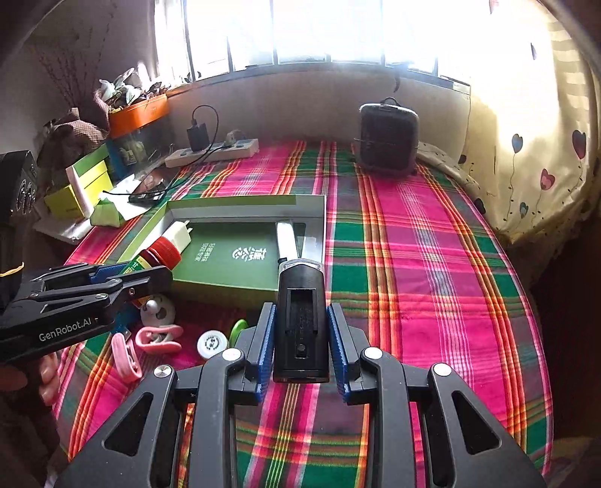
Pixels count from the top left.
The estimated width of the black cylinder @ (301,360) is 2.4 cm.
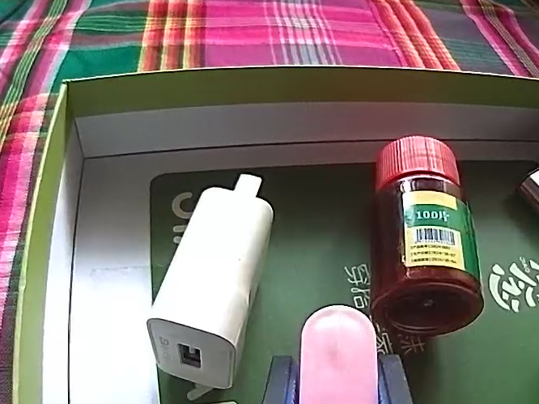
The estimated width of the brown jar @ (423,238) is 2.8 cm.
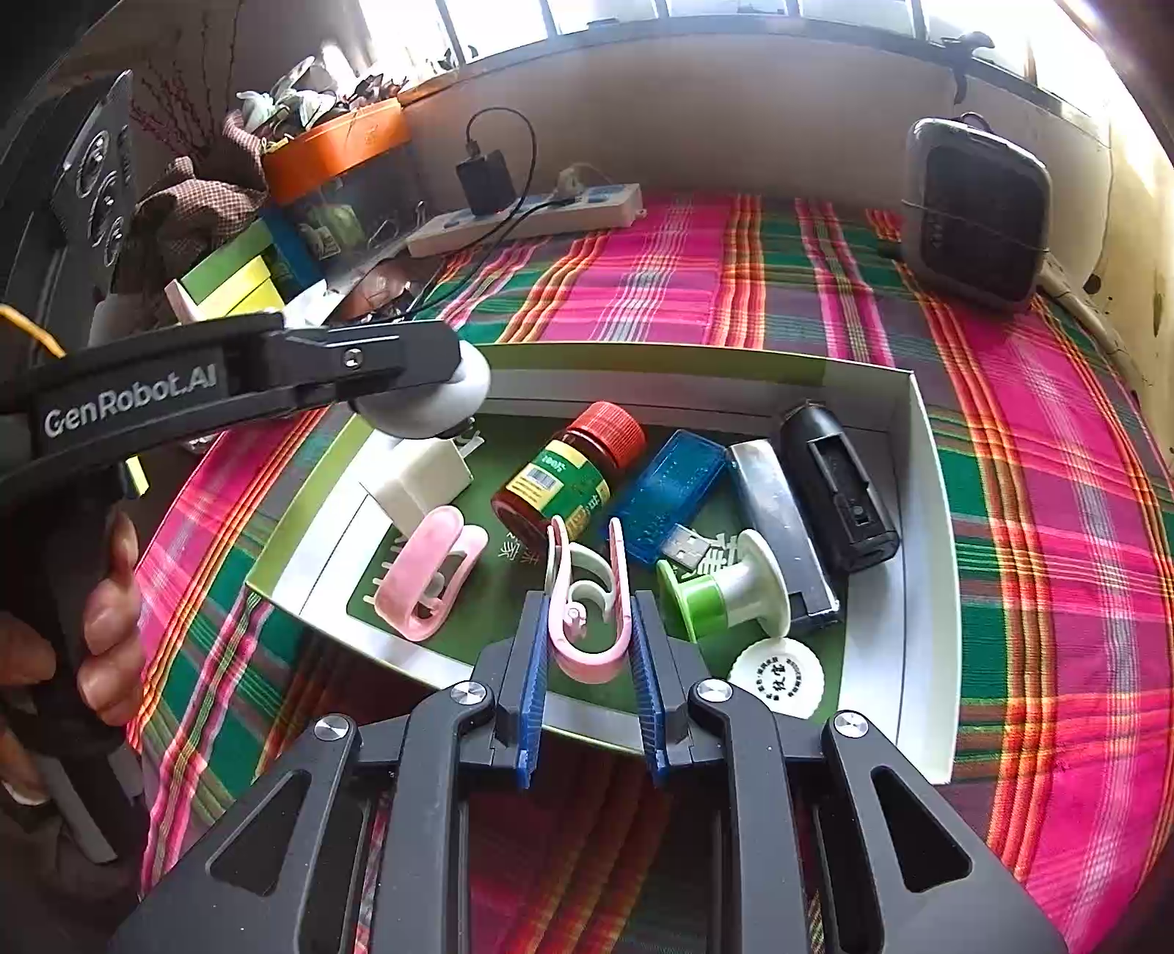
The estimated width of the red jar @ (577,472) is 2.8 cm.
